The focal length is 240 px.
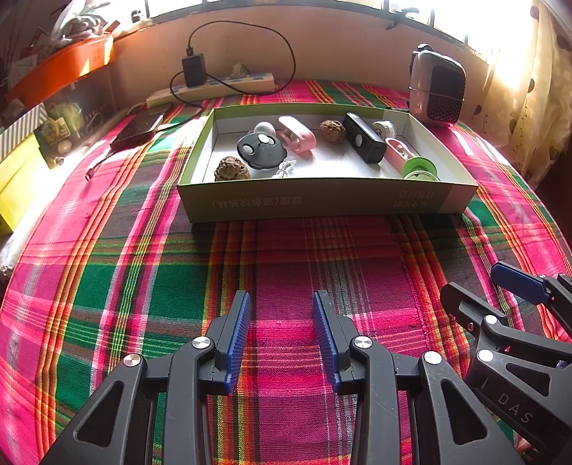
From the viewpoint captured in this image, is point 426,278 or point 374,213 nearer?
point 426,278

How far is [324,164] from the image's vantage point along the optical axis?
0.213m

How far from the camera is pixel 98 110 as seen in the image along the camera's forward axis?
1.136ft

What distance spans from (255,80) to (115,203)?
1.089 feet

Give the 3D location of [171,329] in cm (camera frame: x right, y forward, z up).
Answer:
(-6.5, 11.3, -5.5)

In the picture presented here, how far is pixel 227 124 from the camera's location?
0.802 feet

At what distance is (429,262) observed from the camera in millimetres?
144

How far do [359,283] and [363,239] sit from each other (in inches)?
1.38

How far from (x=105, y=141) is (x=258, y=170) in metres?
0.313

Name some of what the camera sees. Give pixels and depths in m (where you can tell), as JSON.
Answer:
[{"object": "tablecloth", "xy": [281, 254], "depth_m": 0.148}, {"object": "box", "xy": [319, 200], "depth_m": 0.155}, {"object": "orange tray", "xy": [63, 70]}]

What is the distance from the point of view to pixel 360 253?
0.149 metres

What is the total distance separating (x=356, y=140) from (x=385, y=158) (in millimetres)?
36

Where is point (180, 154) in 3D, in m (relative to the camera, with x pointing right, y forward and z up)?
(-0.115, 0.231, 0.087)

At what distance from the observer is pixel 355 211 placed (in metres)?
0.166

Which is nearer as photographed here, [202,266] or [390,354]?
[390,354]

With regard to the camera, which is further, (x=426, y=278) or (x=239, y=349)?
(x=426, y=278)

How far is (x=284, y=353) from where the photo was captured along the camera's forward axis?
108mm

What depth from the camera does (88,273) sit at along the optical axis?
13.3 centimetres
